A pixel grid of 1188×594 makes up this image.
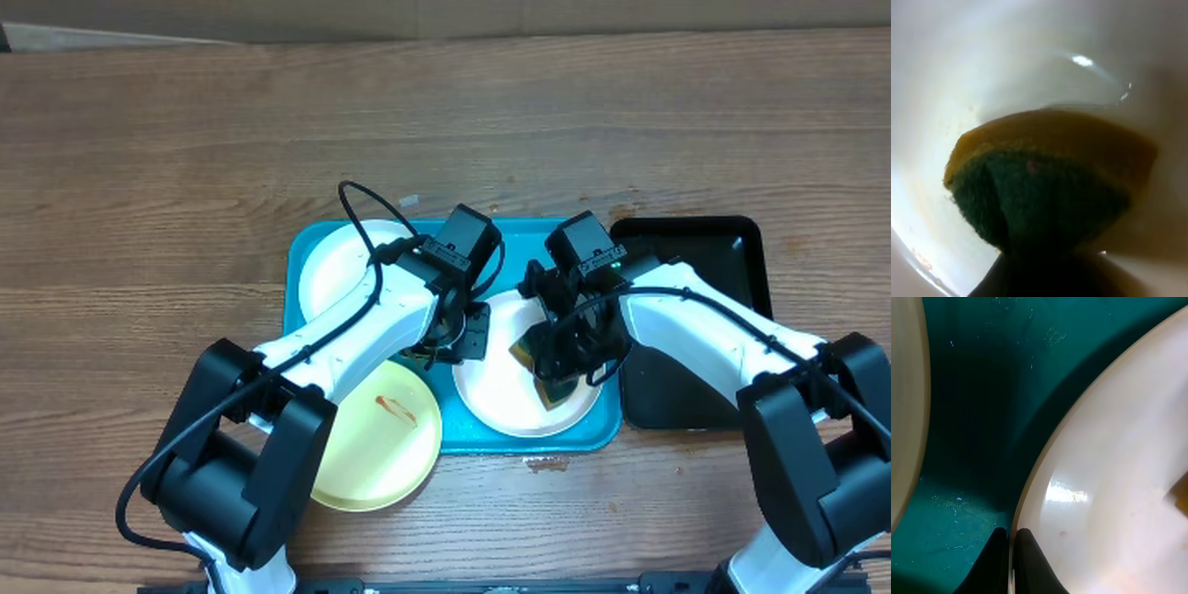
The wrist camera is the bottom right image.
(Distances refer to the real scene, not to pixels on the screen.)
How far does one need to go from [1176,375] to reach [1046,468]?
5.6 centimetres

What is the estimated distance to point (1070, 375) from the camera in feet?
0.302

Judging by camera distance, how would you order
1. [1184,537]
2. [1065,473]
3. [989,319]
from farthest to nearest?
[1184,537] > [1065,473] > [989,319]

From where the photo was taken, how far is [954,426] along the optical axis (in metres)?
0.090

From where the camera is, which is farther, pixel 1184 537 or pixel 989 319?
pixel 1184 537

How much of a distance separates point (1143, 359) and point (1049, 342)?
3.3 centimetres

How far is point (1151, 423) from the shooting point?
0.340ft

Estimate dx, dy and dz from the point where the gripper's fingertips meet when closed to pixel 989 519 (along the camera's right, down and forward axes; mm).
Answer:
(-9, -5, 11)

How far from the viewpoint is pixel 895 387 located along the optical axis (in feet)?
0.261

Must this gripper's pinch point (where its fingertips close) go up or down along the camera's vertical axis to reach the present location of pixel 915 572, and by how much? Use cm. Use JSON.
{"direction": "down", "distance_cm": 2.0}

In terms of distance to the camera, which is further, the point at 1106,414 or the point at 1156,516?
the point at 1156,516

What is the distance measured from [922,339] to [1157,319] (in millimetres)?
76

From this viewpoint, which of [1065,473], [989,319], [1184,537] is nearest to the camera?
[989,319]

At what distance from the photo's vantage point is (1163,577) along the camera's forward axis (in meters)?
0.134

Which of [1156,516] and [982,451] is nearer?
[982,451]

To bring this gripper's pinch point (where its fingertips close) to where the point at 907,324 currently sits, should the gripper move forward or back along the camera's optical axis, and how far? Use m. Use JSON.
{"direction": "back", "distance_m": 0.020}

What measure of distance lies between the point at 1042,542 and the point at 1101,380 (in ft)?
0.222

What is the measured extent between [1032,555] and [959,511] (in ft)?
0.138

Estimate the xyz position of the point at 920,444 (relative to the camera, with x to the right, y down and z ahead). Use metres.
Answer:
(-0.041, 0.000, 0.088)

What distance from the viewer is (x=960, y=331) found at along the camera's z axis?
8.0cm

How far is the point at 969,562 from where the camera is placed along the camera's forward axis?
0.111 metres

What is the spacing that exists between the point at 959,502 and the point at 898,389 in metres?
0.047

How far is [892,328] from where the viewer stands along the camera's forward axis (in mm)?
74

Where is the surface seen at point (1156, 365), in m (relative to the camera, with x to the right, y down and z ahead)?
(0.040, -0.028, 0.096)

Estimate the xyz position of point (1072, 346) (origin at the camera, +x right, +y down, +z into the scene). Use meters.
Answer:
(0.010, -0.032, 0.089)

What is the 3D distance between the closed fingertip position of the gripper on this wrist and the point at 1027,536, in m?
0.014

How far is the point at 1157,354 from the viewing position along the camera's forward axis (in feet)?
0.310
